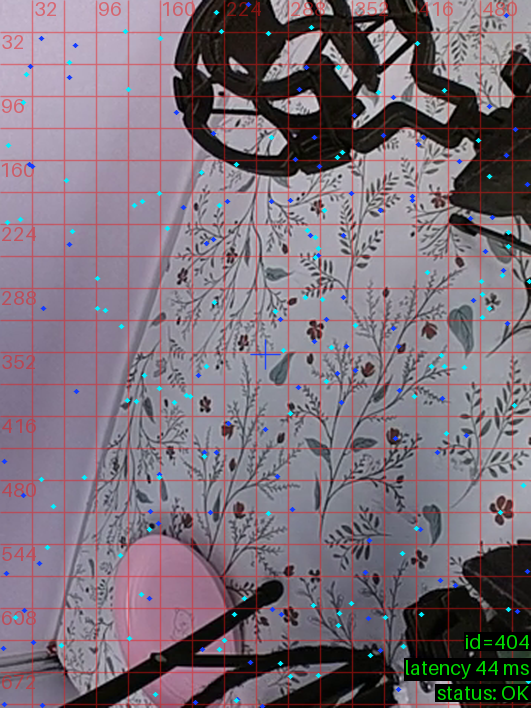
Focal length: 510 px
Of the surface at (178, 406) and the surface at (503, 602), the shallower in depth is the surface at (503, 602).
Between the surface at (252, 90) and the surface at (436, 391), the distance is 0.243 metres.
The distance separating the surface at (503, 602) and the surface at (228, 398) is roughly 0.400 metres.
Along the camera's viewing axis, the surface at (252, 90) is 0.151 metres out.
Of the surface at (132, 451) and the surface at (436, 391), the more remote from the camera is the surface at (132, 451).
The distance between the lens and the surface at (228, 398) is 0.468 metres.
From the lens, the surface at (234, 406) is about 0.461 metres away.
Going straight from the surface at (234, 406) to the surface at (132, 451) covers 0.174 metres.
